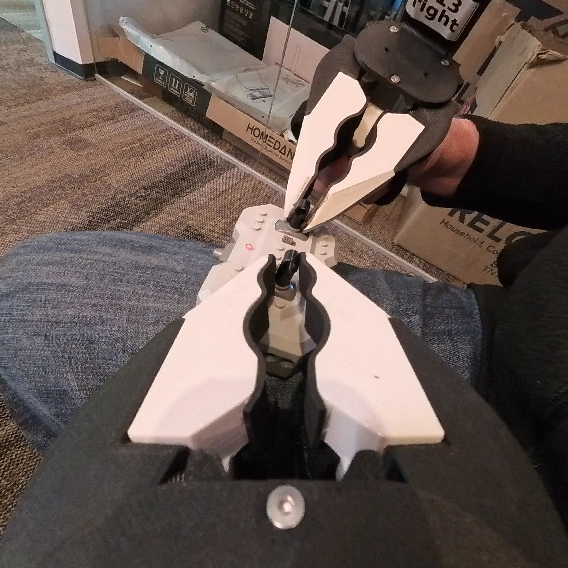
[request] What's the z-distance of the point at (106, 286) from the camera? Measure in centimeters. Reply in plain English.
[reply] The point at (106, 286) lies at roughly 17.5 cm from the camera.
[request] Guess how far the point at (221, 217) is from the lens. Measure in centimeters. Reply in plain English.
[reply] From the lens, the point at (221, 217) is about 121.2 cm away.
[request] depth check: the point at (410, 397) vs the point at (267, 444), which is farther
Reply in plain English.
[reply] Between the point at (410, 397) and the point at (267, 444), the object deeper in the scene is the point at (267, 444).
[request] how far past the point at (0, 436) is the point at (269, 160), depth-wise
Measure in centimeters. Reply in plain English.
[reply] The depth of the point at (269, 160) minus the depth of the point at (0, 436) comes out to 84.3 cm.
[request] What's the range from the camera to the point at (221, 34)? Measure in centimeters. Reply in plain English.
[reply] Seen from the camera, the point at (221, 34) lies at a depth of 194.2 cm.
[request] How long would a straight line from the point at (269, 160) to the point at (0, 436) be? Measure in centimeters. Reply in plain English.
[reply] The real-world distance between the point at (269, 160) and the point at (0, 436) is approximately 132.9 cm.
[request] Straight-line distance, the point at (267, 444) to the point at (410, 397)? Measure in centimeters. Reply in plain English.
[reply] As the crow flies, the point at (267, 444) to the point at (410, 397) is 8.5 cm.
